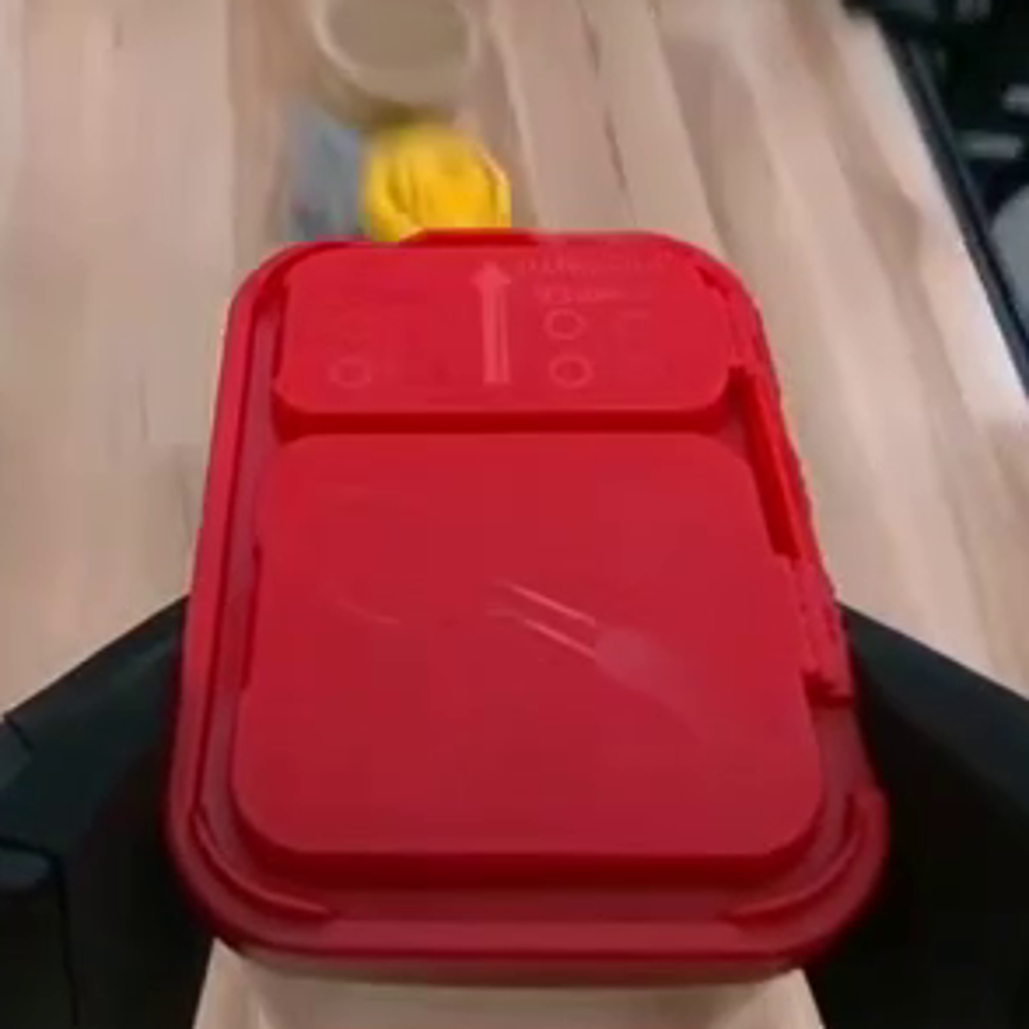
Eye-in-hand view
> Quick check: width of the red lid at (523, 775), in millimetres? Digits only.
48
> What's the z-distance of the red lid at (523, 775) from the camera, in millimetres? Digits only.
75
